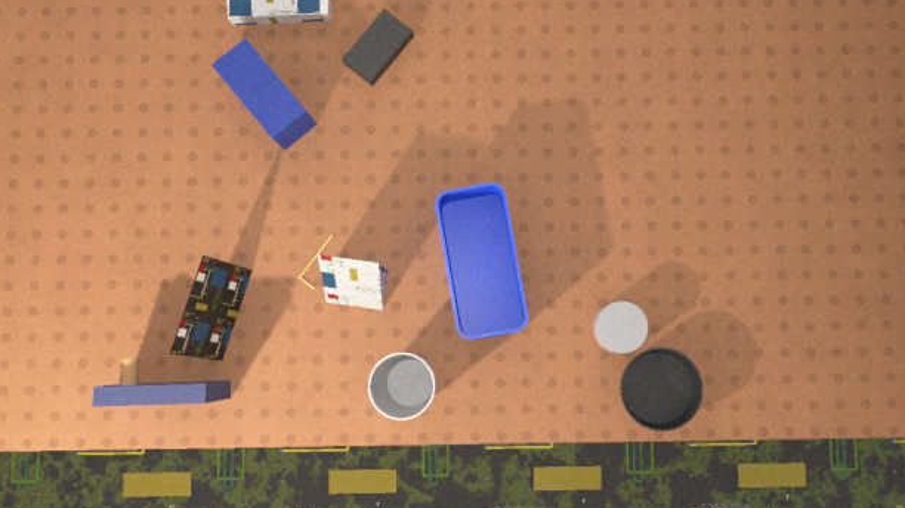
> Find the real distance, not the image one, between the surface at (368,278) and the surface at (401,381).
141 millimetres.
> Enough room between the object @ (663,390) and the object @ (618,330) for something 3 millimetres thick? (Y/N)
Y.
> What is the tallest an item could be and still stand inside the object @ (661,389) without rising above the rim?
33 millimetres.
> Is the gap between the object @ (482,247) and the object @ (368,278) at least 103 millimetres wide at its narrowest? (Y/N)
N.
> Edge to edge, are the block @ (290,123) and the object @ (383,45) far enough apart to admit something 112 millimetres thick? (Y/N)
N.
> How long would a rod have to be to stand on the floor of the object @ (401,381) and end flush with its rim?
107 millimetres.
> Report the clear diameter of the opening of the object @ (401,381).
69 millimetres.
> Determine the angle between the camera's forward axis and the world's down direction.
6°.
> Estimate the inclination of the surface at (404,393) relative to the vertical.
89°.
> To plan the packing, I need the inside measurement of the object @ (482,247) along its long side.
168 millimetres.
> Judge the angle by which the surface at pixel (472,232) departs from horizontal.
0°.
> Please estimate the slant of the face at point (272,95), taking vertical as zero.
90°.
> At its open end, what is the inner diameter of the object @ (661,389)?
92 millimetres.
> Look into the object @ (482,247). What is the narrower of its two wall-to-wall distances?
76 millimetres.
